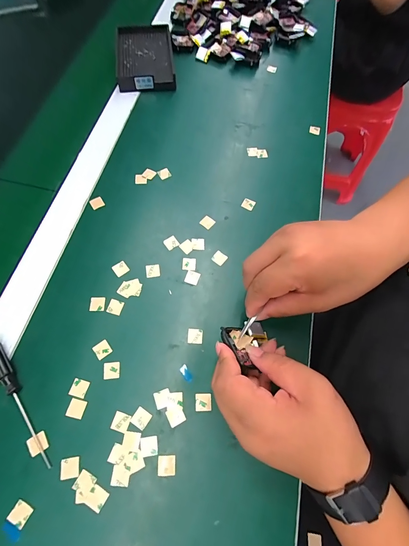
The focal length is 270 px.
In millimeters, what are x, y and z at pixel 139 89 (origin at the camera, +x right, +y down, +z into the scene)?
(-102, -289, 429)

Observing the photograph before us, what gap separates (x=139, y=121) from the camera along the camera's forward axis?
417mm

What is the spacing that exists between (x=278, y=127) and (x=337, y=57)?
57.4cm

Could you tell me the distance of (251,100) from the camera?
43.1cm

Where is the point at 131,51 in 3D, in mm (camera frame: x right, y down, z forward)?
(-121, -364, 448)

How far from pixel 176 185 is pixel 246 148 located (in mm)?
120

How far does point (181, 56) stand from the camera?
466 mm

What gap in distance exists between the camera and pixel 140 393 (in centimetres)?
26.8

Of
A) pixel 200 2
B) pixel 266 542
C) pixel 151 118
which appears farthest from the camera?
pixel 200 2

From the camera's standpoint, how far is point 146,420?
259 millimetres

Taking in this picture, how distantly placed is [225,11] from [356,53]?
0.456 m

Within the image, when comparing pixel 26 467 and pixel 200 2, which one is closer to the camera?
pixel 26 467

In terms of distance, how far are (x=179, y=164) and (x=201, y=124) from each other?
86 millimetres

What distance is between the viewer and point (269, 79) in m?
0.462

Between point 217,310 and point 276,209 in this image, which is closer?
point 217,310

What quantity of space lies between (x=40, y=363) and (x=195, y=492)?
188 millimetres

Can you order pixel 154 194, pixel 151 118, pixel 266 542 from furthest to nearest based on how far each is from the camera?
1. pixel 151 118
2. pixel 154 194
3. pixel 266 542

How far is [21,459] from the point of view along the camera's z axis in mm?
241

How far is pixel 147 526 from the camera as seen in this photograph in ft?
0.756

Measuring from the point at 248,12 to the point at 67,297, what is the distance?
59.0cm

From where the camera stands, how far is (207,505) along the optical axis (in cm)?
23.8

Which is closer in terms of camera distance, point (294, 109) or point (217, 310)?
point (217, 310)

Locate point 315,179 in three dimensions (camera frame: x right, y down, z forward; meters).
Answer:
(0.158, -0.133, 0.389)
